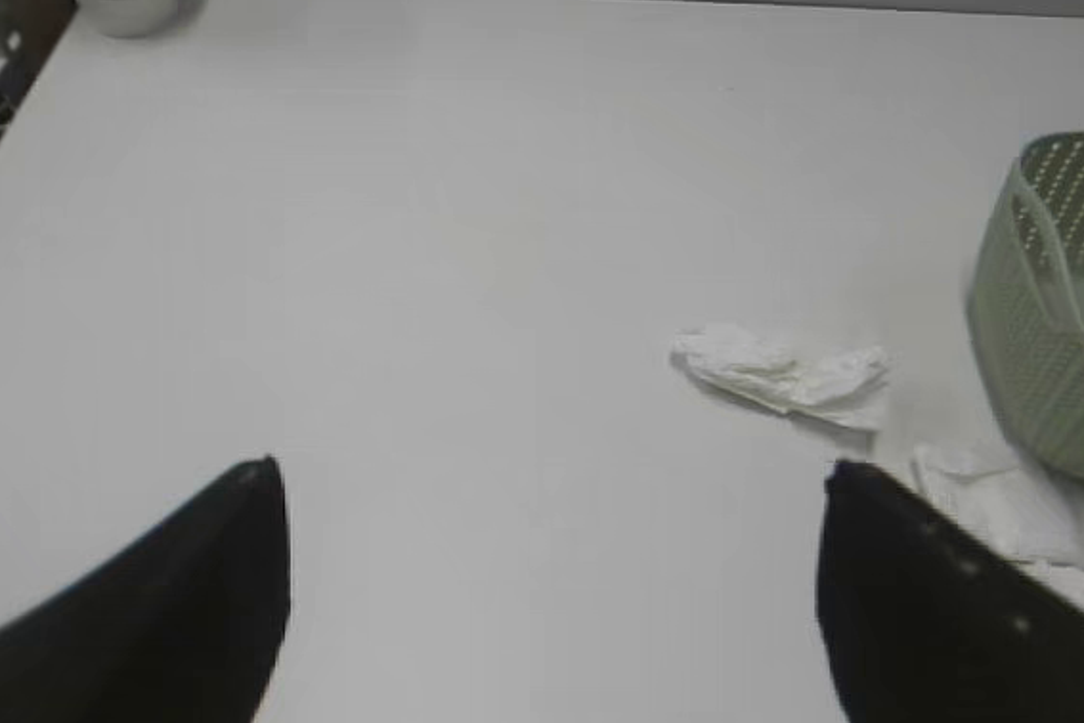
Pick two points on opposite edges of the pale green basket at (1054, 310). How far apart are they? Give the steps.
Actual size ≈ 15.8 cm
Edges: (1055, 136), (1055, 467)
Size in the image = 467 − 136 = 331 px
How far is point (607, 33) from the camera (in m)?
0.626
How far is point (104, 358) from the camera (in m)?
0.435
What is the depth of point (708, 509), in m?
0.419
